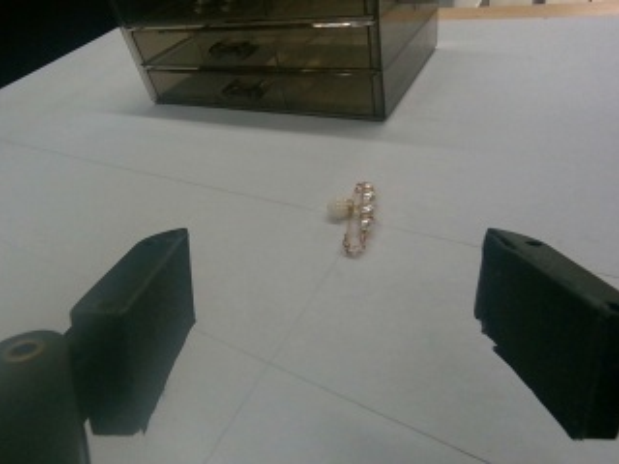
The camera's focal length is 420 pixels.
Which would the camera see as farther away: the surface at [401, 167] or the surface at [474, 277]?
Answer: surface at [401, 167]
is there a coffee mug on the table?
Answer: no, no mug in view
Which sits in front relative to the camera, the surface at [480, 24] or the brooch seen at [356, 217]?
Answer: brooch seen at [356, 217]
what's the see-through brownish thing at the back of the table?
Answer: a small set of drawers
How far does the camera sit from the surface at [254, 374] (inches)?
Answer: 6.8
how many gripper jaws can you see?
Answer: There are two gripper jaws, one on each side.
